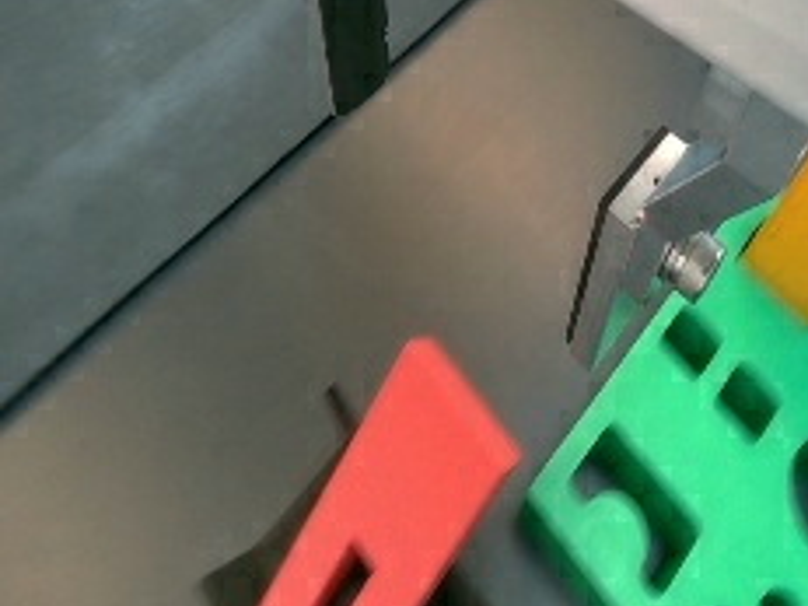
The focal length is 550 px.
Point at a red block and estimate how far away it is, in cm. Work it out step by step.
Location: (428, 457)
Edge pixels: (318, 504), (439, 581)
Size in pixels = sqrt((439 - 318)**2 + (581 - 504)**2) = 143 px
Physical size ~ 6.9 cm
Distance from the camera = focal length * physical size / size in pixels = 550 * 6.9 / 143 = 26.5 cm
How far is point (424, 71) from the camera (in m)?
0.463
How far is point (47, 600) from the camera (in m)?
0.325
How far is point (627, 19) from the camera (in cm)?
48.2
